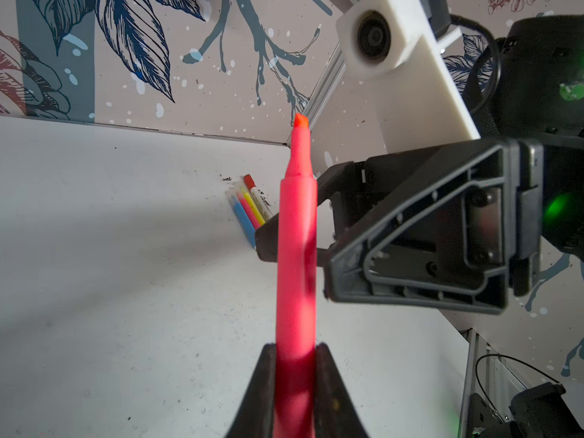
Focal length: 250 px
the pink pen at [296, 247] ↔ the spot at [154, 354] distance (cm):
24.5
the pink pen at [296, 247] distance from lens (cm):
8.9
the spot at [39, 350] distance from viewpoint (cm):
21.3
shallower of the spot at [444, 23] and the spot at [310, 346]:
spot at [310, 346]
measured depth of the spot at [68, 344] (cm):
22.5
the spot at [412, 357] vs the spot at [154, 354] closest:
spot at [154, 354]
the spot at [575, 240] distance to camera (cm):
15.3
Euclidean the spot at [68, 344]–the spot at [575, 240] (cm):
39.6
